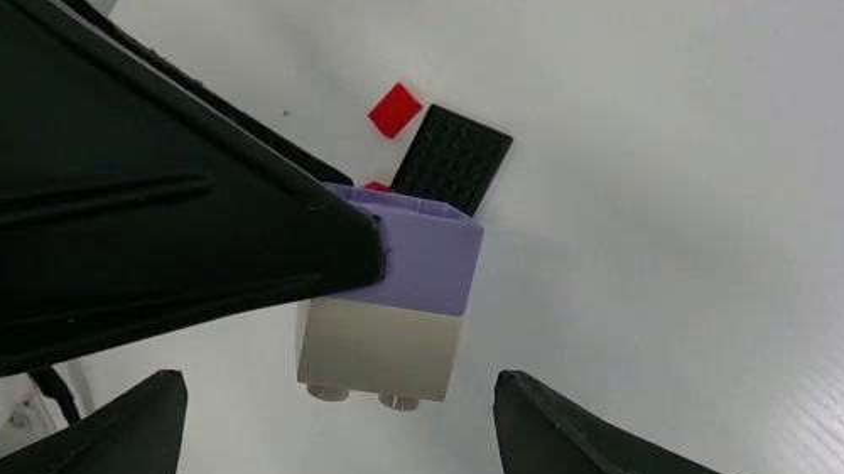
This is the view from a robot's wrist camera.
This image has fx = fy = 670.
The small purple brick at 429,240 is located 0.041 m from the end effector's fingertips.
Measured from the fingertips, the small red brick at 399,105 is 0.220 m away.
